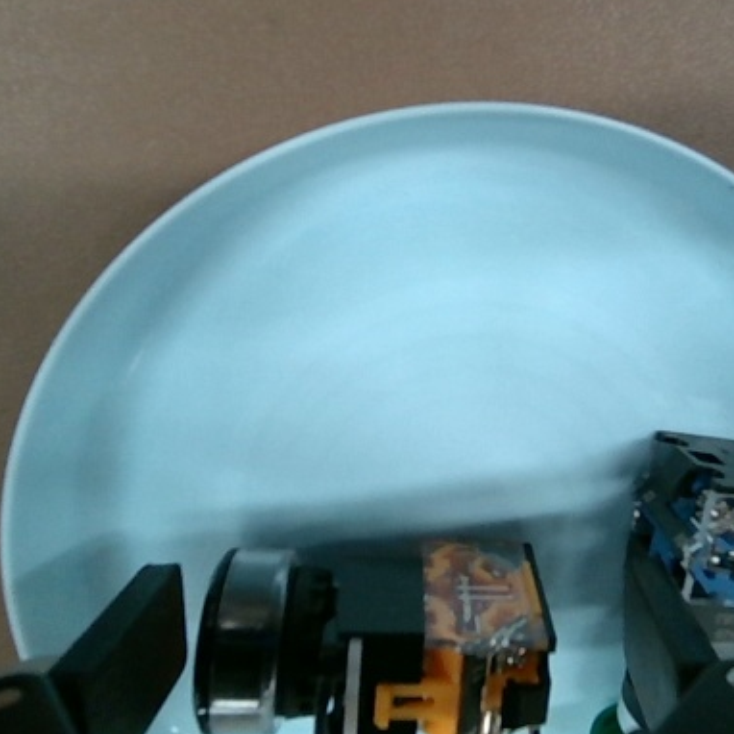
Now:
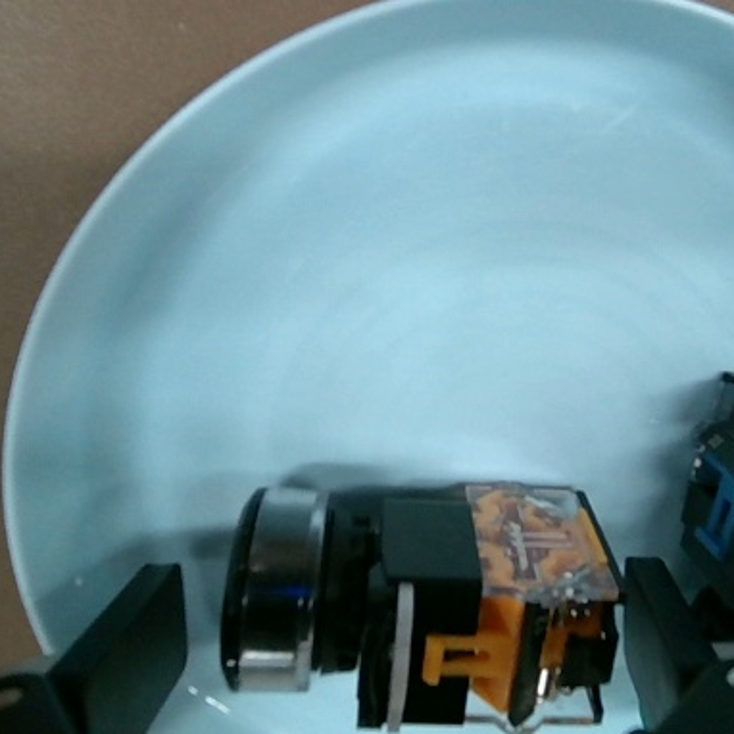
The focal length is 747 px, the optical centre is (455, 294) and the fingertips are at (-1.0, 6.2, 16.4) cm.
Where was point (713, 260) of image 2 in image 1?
[643, 332]
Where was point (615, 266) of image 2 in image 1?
[554, 338]
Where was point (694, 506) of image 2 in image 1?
[632, 555]
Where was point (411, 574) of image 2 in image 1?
[361, 630]
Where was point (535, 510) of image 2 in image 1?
[483, 563]
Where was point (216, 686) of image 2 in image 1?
[198, 728]
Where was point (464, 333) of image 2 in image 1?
[417, 400]
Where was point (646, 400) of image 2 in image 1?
[587, 457]
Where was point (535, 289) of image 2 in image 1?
[481, 360]
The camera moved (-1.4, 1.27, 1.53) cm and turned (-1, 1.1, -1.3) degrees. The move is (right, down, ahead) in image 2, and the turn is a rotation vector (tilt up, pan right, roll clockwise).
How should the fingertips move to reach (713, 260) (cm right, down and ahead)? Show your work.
Match in image 1: (643, 332)
Lens distortion: small
With the camera's turn undone = (643, 332) rotated by (1, -1.1, 1.3) degrees = (627, 323)
Disparity in x = 627 - 713 = -86 px
Pixels from centre = 627 - 455 = 172 px
Depth = (focal length · move right - pixels from centre · move ahead) / disparity = (747 · (-1.4) - 172 · 1.53) / (-86) = (-1045.8 - 263.16) / (-86) = -1308.96 / (-86) = 15.2 cm
Right of the camera = (x - centre x) · depth / focal length = (713 - 455) · 15.2 / 747 = 5.2 cm
Down from the camera = (y - centre y) · depth / focal length = (260 - 294) · 15.2 / 747 = -0.7 cm
From the fingertips = (right, down, depth) - fingertips = (5.2, -0.7, 15.2) - (-1.0, 6.2, 16.4) = (6.2, -6.9, -1.2) cm
Between the fingers? no
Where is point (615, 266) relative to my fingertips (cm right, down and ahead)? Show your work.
Match in image 1: (554, 338)
Lens distortion: small
With the camera's turn undone = (554, 338) rotated by (1, -1.1, 1.3) degrees = (538, 327)
Disparity in x = 538 - 615 = -77 px
Pixels from centre = 538 - 455 = 83 px
Depth = (focal length · move right - pixels from centre · move ahead) / disparity = (747 · (-1.4) - 83 · 1.53) / (-77) = (-1045.8 - 126.99) / (-77) = -1172.79 / (-77) = 15.2 cm
Right of the camera = (x - centre x) · depth / focal length = (615 - 455) · 15.2 / 747 = 3.3 cm
Down from the camera = (y - centre y) · depth / focal length = (266 - 294) · 15.2 / 747 = -0.6 cm
From the fingertips = (right, down, depth) - fingertips = (3.3, -0.6, 15.2) - (-1.0, 6.2, 16.4) = (4.3, -6.8, -1.2) cm
Between the fingers? no
